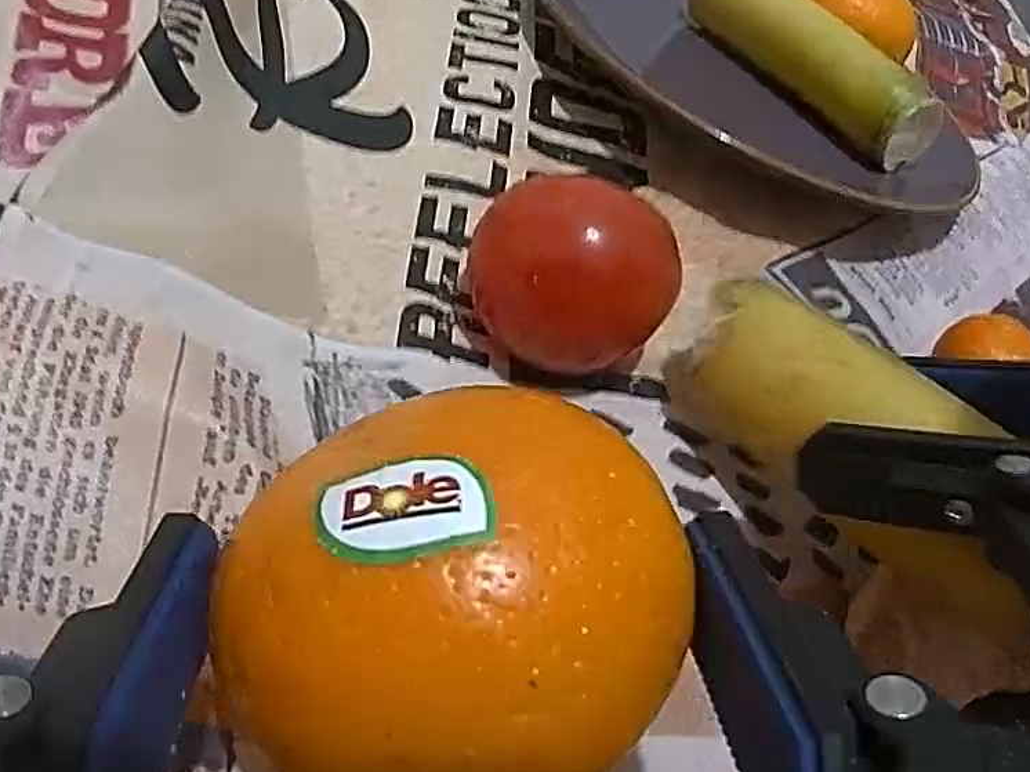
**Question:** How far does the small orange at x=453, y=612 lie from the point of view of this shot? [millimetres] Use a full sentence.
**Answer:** The z-distance from the camera to the small orange at x=453, y=612 is 85mm.

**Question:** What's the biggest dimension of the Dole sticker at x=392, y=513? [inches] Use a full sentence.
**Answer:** Based on the photo, the length of the Dole sticker at x=392, y=513 is estimated at 0.8in.

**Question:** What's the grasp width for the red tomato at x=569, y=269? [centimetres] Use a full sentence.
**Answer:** Measured across, the red tomato at x=569, y=269 comes to 4.7cm.

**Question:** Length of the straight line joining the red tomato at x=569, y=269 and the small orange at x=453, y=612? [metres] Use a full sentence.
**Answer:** The direct distance between the red tomato at x=569, y=269 and the small orange at x=453, y=612 works out to 0.110m.

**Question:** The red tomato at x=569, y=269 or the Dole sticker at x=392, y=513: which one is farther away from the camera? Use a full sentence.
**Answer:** Between the Dole sticker at x=392, y=513 and the red tomato at x=569, y=269, the one that lies farther from the camera is the red tomato.

